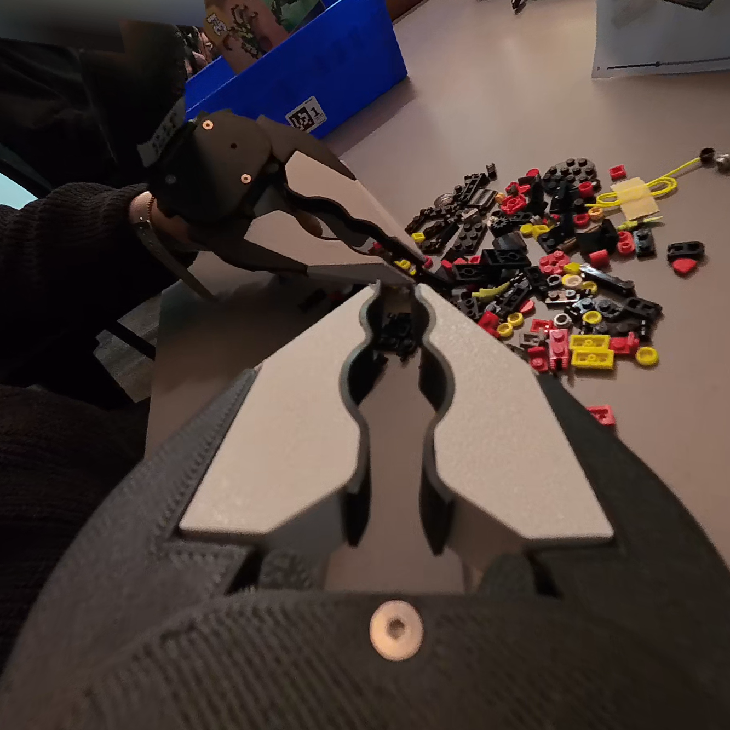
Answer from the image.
In terms of distance to the camera, between pixel 26,220 and pixel 346,368 the larger belongs to pixel 26,220.
Out of pixel 516,436 and pixel 388,41, the one further from the camera is pixel 388,41.
From the viewpoint of this photo, pixel 536,528 is 2.6 inches away.
From the viewpoint of this photo, pixel 624,452 is 2.9 inches away.
